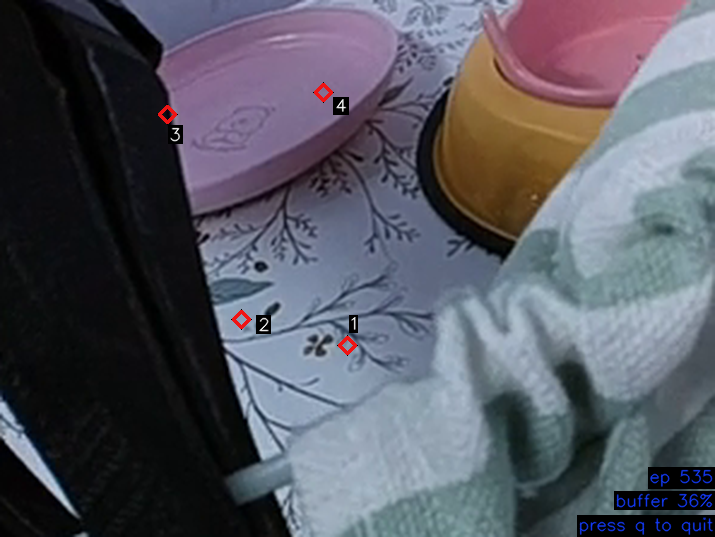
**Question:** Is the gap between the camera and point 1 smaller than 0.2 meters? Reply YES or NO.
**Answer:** NO

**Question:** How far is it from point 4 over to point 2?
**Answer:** 0.165 meters

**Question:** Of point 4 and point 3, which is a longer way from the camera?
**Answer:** point 4

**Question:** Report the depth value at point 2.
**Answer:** 0.331 meters

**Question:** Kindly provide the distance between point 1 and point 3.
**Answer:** 0.209 meters

